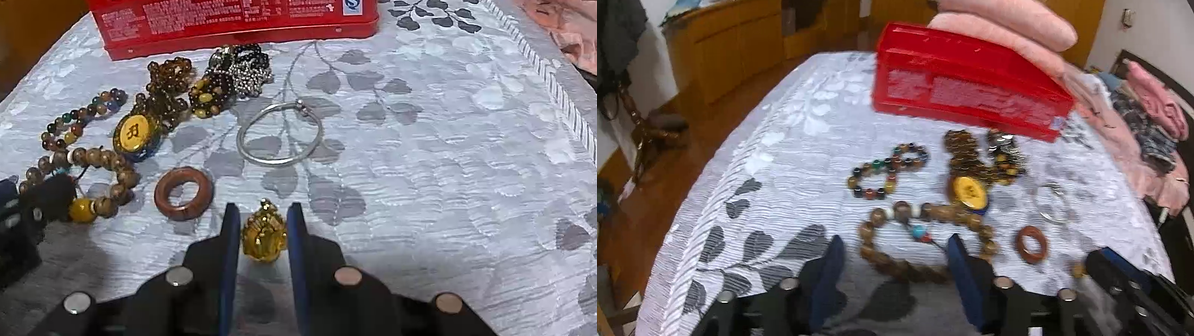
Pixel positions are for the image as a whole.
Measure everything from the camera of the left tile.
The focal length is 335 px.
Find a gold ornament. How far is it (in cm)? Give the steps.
Position in the image: (265, 238)
Opposite edges: (248, 256), (281, 214)
Span in the image = sqrt((281 - 248)**2 + (256 - 214)**2) = 53 px
Real span ~ 2.1 cm
Distance = focal length * real span / span in the image = 335 * 2.1 / 53 = 13.3 cm
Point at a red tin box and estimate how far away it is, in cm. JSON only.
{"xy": [232, 0], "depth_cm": 23.8}
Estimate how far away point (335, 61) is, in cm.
23.0
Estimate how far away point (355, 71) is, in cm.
21.7
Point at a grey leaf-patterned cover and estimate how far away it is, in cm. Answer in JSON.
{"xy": [453, 157], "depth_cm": 15.4}
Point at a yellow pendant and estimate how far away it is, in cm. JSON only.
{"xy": [135, 133], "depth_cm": 19.5}
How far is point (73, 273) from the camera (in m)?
0.14
